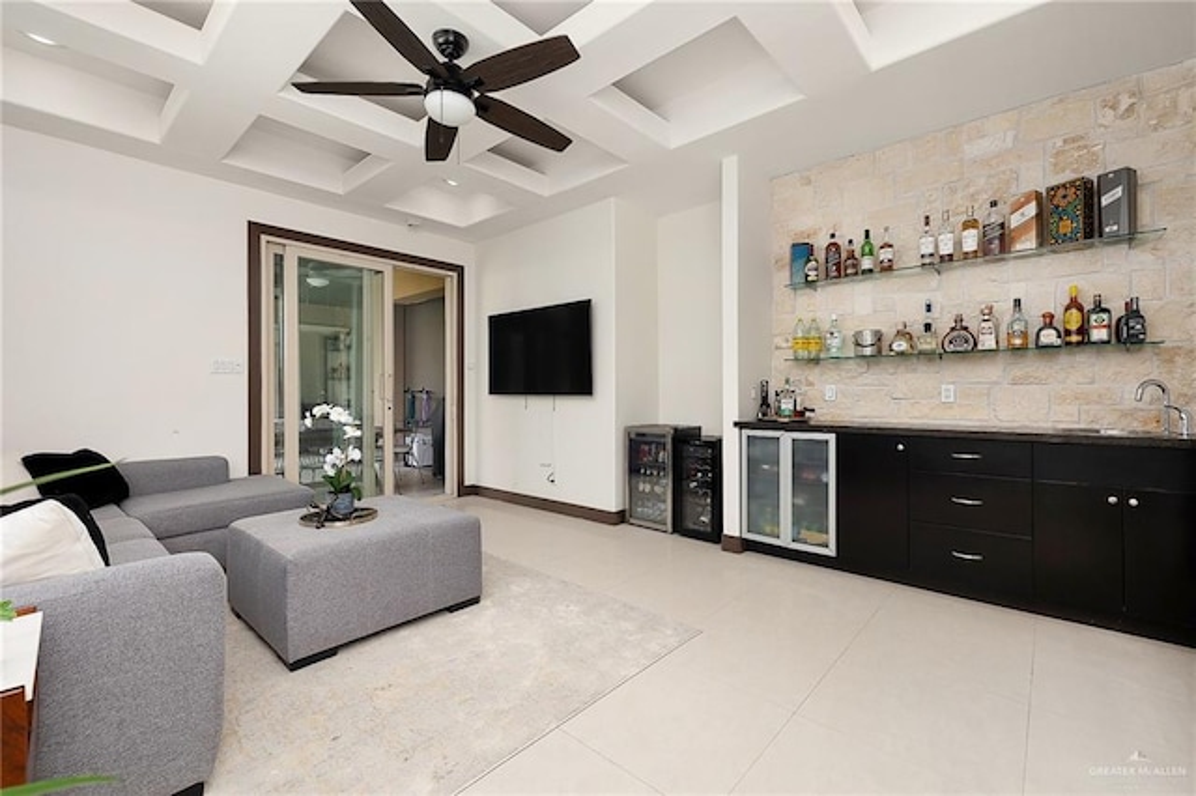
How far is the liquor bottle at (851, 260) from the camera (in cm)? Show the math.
Edges: (851, 238), (850, 276)
Physical size ≈ 26.5 cm
Apparent size = √((851 − 850)² + (276 − 238)²) = 38 px
Focal length ≈ 540 px
Distance from the camera = focal length × physical size ÷ apparent size = 540 × 26.5 ÷ 38 = 376.6 cm
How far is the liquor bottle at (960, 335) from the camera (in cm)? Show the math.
Edges: (958, 313), (958, 353)
Physical size ≈ 24.5 cm
Apparent size = 353 − 313 = 40 px
Distance from the camera = focal length × physical size ÷ apparent size = 540 × 24.5 ÷ 40 = 330.8 cm
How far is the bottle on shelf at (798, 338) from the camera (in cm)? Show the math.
Edges: (798, 318), (798, 359)
Physical size ≈ 30.3 cm
Apparent size = 359 − 318 = 41 px
Distance from the camera = focal length × physical size ÷ apparent size = 540 × 30.3 ÷ 41 = 399.1 cm
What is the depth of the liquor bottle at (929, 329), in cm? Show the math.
Edges: (926, 299), (928, 353)
Physical size ≈ 34.9 cm
Apparent size = √((928 − 926)² + (353 − 299)²) = 54 px
Distance from the camera = focal length × physical size ÷ apparent size = 540 × 34.9 ÷ 54 = 349.0 cm
